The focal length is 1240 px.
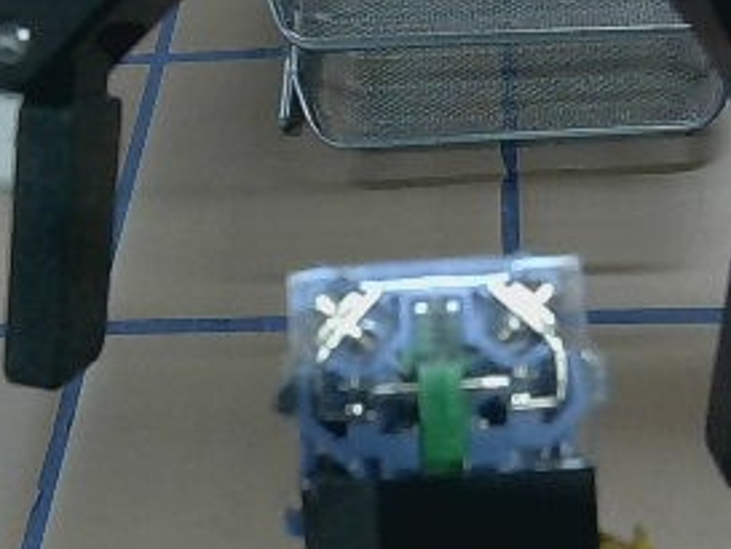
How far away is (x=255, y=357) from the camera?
67.6cm

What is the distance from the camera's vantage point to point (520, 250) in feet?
2.314

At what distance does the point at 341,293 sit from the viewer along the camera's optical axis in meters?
0.139

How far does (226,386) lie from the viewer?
0.665 meters

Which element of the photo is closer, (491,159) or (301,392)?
(301,392)

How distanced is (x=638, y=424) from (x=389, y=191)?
213 millimetres

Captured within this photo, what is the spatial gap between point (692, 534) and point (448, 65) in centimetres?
35.3

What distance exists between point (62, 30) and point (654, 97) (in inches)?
25.83

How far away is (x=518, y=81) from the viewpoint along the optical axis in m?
0.786

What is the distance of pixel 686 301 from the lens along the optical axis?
671 millimetres

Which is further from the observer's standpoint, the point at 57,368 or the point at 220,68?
the point at 220,68

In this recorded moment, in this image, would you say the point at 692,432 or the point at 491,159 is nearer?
the point at 692,432

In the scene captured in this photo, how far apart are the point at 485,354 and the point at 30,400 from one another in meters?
0.573

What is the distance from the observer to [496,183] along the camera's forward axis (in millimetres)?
742

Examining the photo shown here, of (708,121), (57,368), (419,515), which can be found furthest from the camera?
(708,121)

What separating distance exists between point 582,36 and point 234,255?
0.873 feet

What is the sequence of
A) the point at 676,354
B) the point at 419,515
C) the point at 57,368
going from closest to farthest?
the point at 419,515
the point at 57,368
the point at 676,354

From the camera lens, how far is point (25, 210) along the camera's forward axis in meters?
0.155

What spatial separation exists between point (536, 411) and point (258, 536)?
485 mm

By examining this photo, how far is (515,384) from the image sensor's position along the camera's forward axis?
0.139 metres

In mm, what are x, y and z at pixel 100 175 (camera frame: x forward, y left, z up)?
(167, 36, 13)

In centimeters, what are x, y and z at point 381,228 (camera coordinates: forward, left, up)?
(72.7, -0.9, 2.7)

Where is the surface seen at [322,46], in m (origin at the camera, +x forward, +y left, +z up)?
(0.805, 0.028, 0.148)
